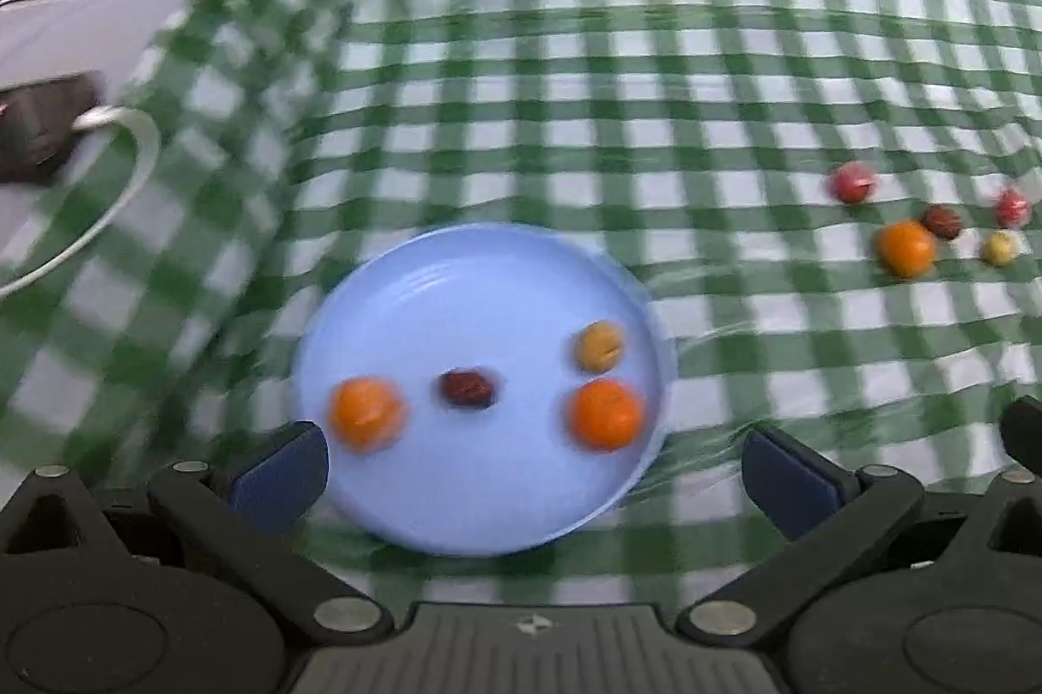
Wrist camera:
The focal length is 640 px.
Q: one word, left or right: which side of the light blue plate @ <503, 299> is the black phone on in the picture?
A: Left
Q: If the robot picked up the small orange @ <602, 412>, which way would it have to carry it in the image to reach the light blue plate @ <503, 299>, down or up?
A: Up
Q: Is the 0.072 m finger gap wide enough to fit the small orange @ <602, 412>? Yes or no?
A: Yes
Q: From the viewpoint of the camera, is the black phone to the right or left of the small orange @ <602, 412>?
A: Left
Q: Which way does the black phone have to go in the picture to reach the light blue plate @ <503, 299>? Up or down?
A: Down
